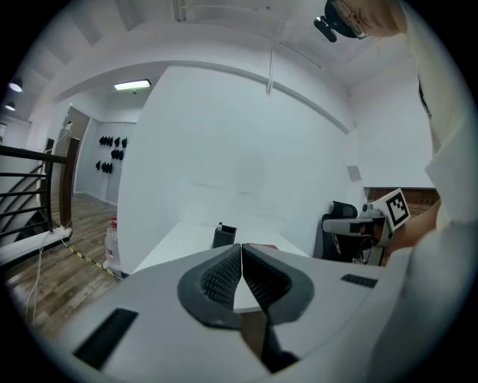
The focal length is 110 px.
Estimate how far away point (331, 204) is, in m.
1.02
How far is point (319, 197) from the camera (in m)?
0.98
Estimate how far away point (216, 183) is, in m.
0.78
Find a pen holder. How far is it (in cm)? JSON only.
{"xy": [222, 236], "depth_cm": 45.5}
